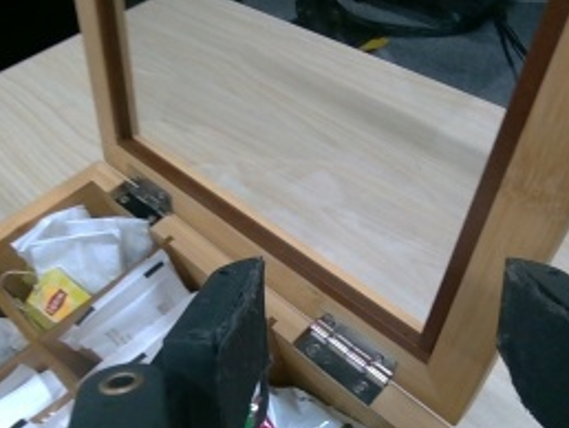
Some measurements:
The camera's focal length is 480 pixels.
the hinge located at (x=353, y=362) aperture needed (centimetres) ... 2
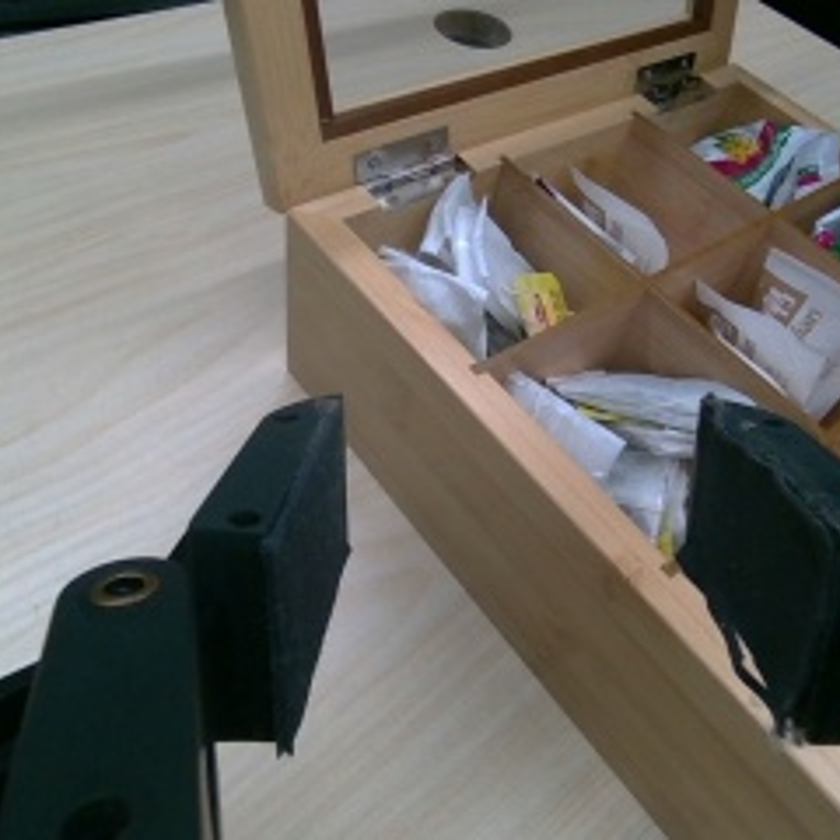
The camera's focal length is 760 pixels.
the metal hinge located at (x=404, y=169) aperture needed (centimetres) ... 2
